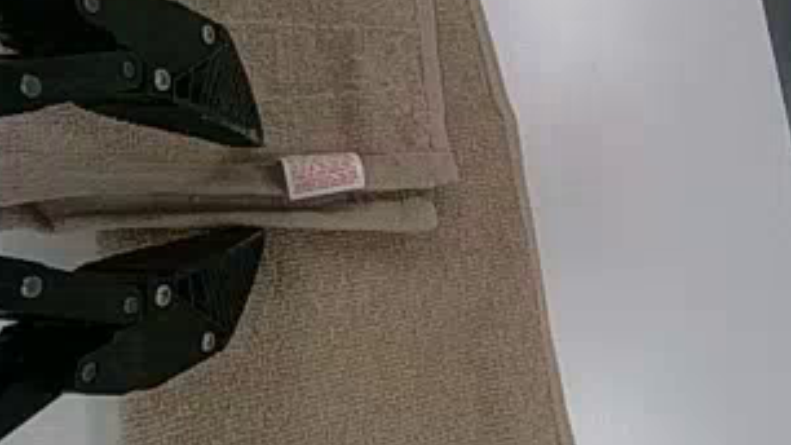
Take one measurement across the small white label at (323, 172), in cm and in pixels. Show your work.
Real size ≈ 3.0 cm
Edge pixels: (286, 179), (362, 166)
Size in pixels = √((362 - 286)² + (179 - 166)²) = 77 px
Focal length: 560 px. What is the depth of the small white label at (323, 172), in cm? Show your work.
Depth = focal length × real size / size in pixels = 560 × 3.0 / 77 = 21.8 cm
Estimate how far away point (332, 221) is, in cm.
22.0
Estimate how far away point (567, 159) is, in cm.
28.1
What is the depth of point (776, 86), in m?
0.358
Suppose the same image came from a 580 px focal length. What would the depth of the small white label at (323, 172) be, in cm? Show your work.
Depth = focal length × real size / size in pixels = 580 × 3.0 / 77 = 22.6 cm
